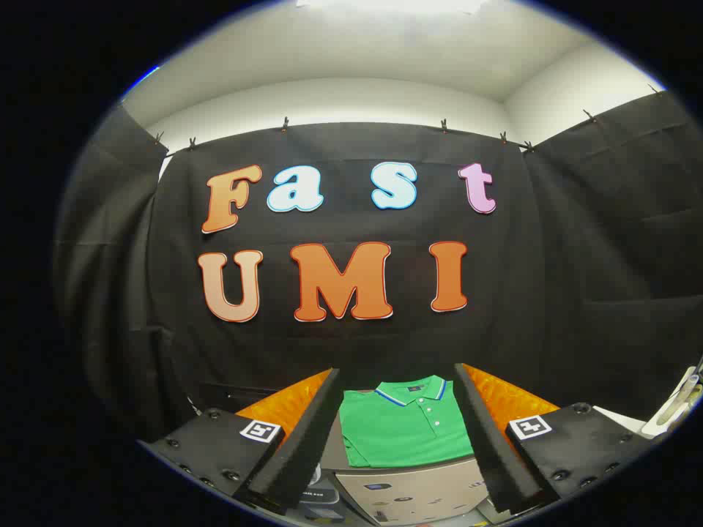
[request] distance camera the point at (x=540, y=373)
No need to be exact.
[reply] 33 inches.
[request] How far is the point at (x=504, y=369) from where the picture was taken? No need to be exact.
[reply] 34 inches.
[request] Which is nearer to us in this shot, the folded green polo shirt at (x=403, y=428) or the point at (x=549, y=274)?
[reply] The folded green polo shirt at (x=403, y=428).
[request] How far away does the point at (x=540, y=305) sit from the point where this was shot? No need to be exact.
[reply] 35 inches.
